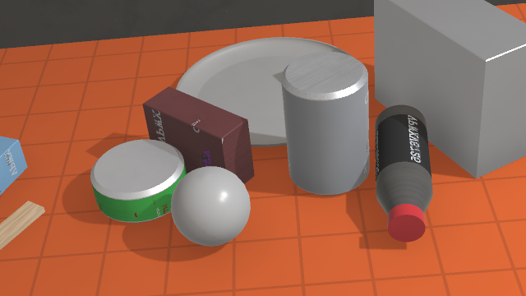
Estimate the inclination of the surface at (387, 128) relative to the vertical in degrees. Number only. 57
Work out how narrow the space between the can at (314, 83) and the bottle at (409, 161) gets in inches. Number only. 0.2
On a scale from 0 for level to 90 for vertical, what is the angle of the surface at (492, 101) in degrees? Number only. 90
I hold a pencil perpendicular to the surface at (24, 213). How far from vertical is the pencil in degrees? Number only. 0
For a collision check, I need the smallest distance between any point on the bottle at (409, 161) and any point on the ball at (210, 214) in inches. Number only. 4.2
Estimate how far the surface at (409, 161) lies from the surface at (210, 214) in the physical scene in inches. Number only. 6.8
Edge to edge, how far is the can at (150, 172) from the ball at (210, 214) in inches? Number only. 0.7
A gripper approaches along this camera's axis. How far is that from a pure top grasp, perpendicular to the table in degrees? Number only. 53
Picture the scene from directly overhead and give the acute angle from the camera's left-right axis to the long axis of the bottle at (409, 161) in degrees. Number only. 85
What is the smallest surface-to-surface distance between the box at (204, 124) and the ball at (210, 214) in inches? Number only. 0.7
